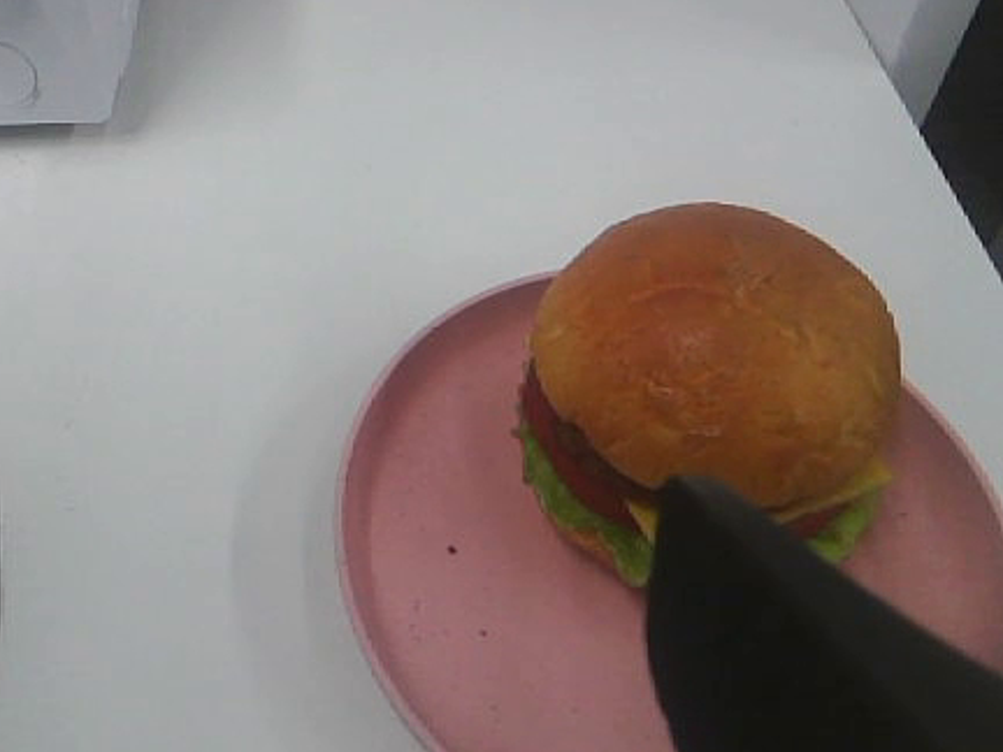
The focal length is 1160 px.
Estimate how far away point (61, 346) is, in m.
0.45
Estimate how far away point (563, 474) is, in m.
0.37
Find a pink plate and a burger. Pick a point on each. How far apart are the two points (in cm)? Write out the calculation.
Pink plate: at (463, 581), depth ≈ 37.2 cm
Burger: at (711, 372), depth ≈ 32.2 cm
Offset across the image ≈ 9.6 cm
Depth offset = 37.2 - 32.2 = 5.0 cm
Total distance = sqrt(offset across the image^2 + depth offset^2) = sqrt(9.6^2 + 5.0^2) = 10.8 cm
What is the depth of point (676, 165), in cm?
51.0
